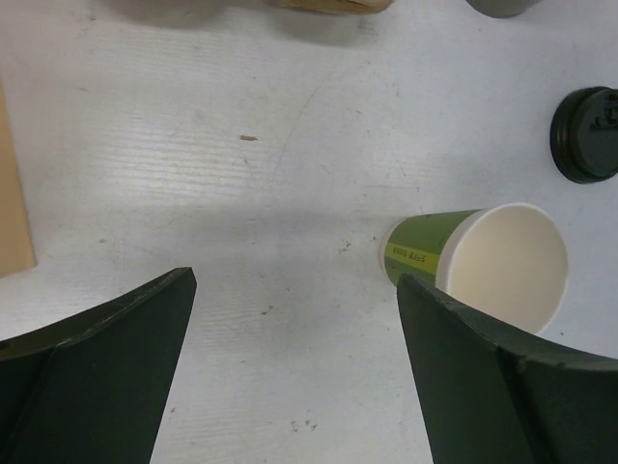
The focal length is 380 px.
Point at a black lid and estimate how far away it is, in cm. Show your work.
Position in the image: (584, 125)
Opposite edges: (584, 89), (584, 183)
Span in the image = 183 − 89 = 94 px
Real span ≈ 8.6 cm
Distance = focal length × real span ÷ span in the image = 380 × 8.6 ÷ 94 = 34.8 cm
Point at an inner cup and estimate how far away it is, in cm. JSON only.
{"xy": [503, 265], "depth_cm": 23.9}
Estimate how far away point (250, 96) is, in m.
0.276
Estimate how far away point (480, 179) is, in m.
0.338
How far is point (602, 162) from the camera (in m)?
0.348
